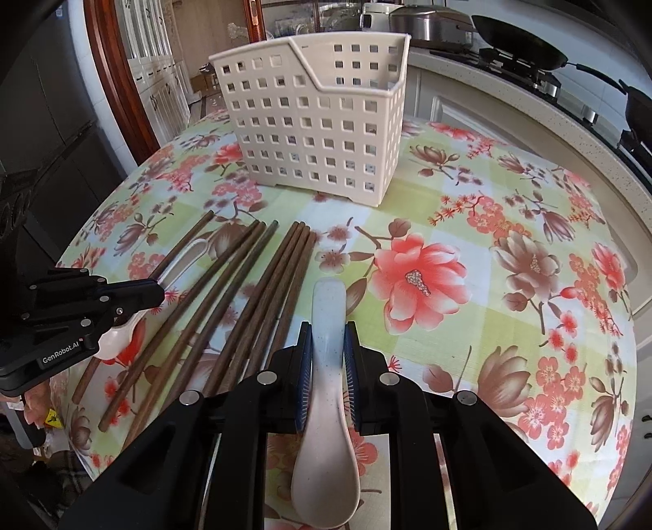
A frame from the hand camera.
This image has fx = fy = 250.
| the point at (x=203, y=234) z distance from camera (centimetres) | 22.0 |
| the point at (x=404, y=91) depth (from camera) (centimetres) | 17.1 |
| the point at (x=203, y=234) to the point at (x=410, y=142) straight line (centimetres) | 27.5 |
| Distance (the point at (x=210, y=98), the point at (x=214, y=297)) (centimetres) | 473.6 |
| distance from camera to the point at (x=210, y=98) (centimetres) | 328.3 |
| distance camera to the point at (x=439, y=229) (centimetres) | 20.1 |
